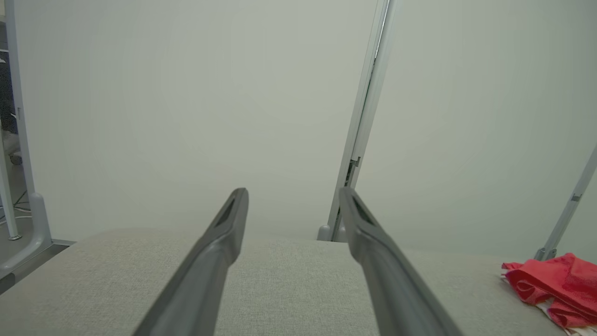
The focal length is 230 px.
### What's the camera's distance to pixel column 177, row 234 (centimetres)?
44.4 centimetres

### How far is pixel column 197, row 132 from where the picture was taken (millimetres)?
694 millimetres

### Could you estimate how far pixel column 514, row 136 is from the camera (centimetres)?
76.3 centimetres

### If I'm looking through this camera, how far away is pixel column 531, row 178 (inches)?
31.9 inches

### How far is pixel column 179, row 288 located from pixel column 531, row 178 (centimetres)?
116.6 centimetres

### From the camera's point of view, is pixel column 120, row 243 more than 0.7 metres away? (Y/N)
N

